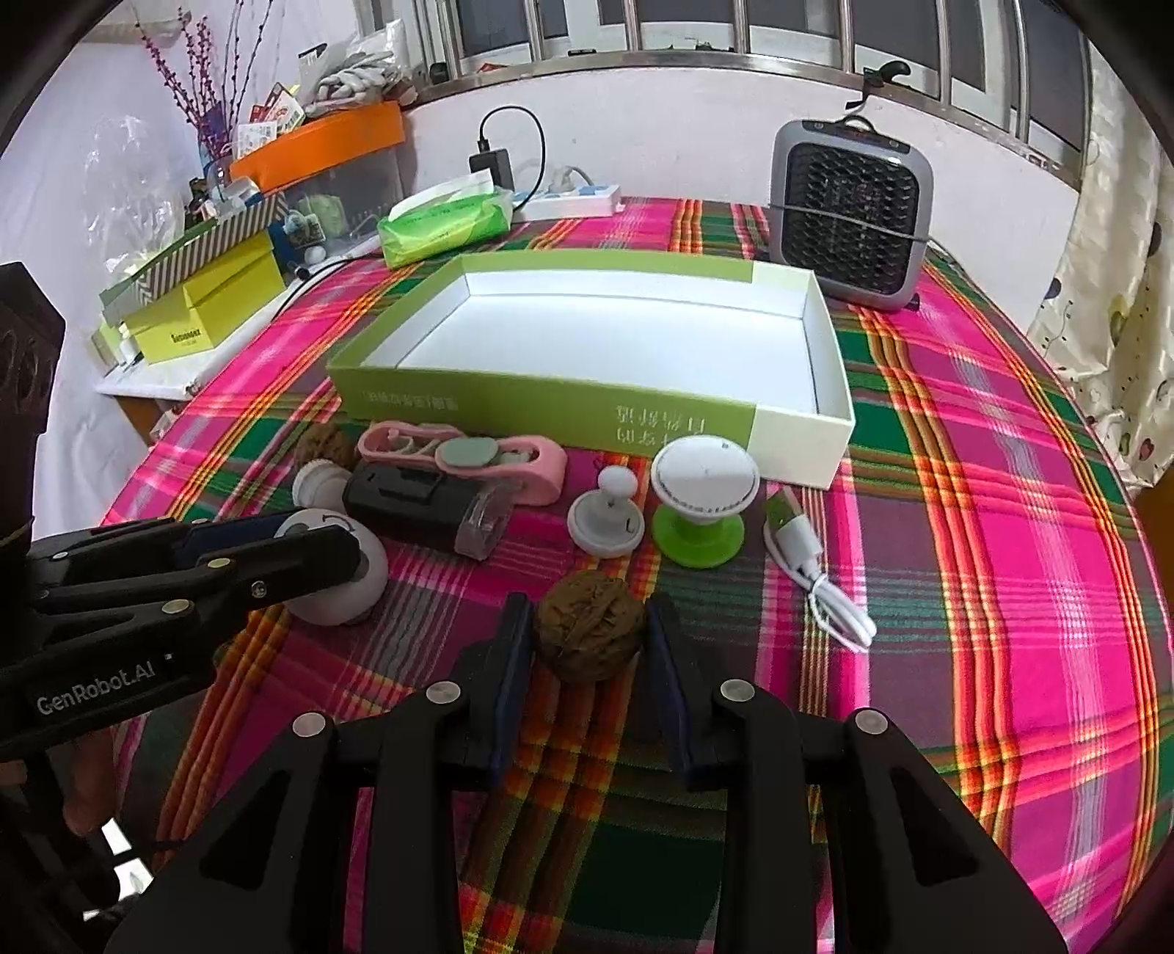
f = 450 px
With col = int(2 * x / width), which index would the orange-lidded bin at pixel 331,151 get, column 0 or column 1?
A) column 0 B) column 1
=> A
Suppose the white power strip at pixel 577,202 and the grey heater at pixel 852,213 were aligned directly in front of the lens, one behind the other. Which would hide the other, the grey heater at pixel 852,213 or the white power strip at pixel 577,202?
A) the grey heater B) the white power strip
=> A
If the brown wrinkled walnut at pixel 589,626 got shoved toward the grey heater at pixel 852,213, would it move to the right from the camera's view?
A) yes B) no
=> A
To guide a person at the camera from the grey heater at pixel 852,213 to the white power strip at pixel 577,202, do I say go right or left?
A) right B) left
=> B
